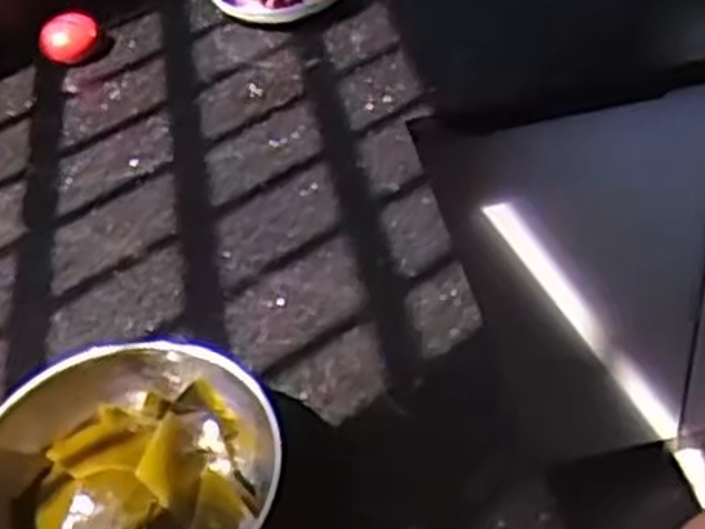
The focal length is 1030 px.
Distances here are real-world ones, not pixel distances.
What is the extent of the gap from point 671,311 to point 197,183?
737 millimetres

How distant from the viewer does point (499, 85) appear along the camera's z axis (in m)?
1.088

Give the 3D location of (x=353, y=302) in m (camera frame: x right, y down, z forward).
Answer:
(0.000, 0.030, 0.864)

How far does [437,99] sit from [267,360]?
1.250 feet

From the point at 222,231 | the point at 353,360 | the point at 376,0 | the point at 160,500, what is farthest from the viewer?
the point at 376,0

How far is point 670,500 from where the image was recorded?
1583 millimetres

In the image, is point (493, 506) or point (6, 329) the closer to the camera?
point (493, 506)

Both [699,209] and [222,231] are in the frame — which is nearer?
[222,231]

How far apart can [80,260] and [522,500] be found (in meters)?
0.449

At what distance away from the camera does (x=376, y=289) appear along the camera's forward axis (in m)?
0.875

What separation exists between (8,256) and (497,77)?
52.9 centimetres

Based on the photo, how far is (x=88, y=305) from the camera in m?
0.895

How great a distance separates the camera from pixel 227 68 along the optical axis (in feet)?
3.789

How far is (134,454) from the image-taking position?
741 millimetres

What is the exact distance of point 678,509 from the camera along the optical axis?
159.3 centimetres

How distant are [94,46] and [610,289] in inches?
28.73

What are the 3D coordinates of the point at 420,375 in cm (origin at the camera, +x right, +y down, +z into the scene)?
(5.2, 8.3, 80.5)

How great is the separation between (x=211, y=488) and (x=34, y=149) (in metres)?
0.496

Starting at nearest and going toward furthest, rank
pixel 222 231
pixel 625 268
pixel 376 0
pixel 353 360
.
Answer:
pixel 353 360, pixel 222 231, pixel 376 0, pixel 625 268

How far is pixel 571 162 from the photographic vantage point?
3.855 ft

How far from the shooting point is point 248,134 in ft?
3.449

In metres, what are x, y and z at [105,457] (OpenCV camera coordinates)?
(-0.171, 0.132, 0.728)

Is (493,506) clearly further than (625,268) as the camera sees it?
No
